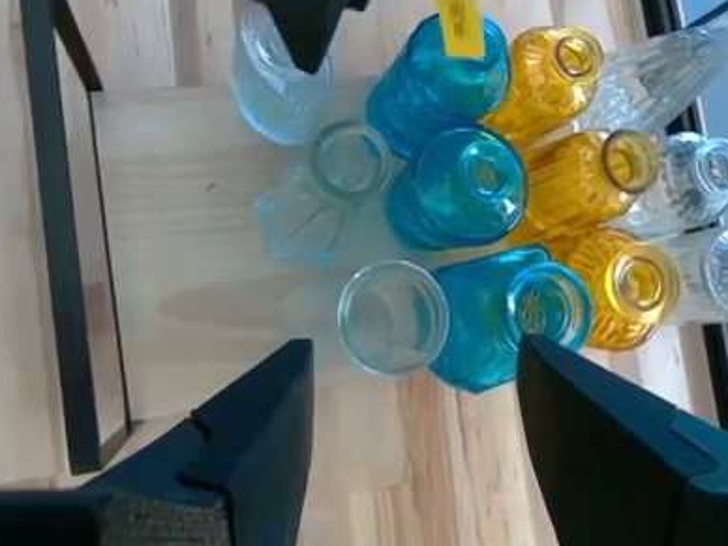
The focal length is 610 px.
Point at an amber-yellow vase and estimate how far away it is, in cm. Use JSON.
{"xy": [625, 271], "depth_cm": 33.0}
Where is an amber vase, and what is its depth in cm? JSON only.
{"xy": [593, 171], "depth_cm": 33.1}
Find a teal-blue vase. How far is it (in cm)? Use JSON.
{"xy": [513, 293], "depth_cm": 28.0}
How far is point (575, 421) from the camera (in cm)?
8.1
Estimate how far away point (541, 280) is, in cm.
28.3
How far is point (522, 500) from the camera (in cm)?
45.0
